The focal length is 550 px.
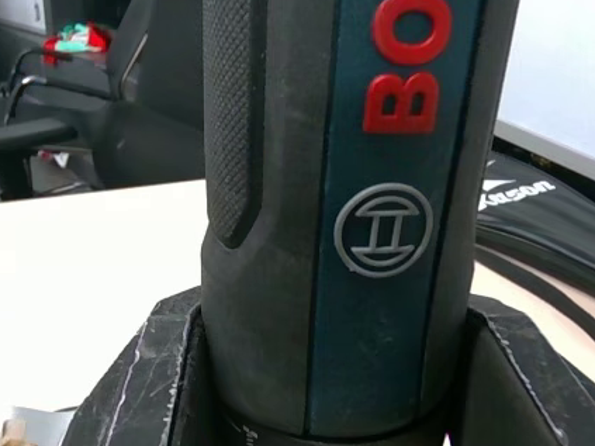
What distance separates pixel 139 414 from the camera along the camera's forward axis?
0.060 m

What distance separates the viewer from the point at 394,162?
0.062 metres

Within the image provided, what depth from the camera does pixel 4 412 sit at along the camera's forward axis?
233mm

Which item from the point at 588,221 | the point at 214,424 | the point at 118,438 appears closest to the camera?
the point at 118,438

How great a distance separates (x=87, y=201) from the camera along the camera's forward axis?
58.3 cm

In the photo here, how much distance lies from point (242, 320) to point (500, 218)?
1.902ft

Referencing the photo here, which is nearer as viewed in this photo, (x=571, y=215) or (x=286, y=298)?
(x=286, y=298)

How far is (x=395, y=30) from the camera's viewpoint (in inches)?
2.29

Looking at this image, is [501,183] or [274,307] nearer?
[274,307]

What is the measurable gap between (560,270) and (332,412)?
0.529 meters

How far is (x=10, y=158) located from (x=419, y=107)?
117.3 centimetres

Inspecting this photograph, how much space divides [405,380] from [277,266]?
23 mm

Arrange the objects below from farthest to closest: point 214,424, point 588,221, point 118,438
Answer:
1. point 588,221
2. point 214,424
3. point 118,438

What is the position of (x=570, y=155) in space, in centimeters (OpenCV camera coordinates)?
(41.0, -10.1, 84.2)

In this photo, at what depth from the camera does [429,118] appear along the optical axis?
0.061 metres

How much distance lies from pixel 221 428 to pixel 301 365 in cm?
2.0

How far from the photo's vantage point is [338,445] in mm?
73

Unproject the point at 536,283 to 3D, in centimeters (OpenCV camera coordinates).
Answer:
(22.2, 5.6, 51.8)

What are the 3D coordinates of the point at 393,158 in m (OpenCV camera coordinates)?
(0.010, -0.007, 0.062)

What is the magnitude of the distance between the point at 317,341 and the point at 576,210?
0.660 meters

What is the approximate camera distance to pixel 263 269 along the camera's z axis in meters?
0.066

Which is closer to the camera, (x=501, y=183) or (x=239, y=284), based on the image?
(x=239, y=284)

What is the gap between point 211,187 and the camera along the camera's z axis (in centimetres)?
6.8
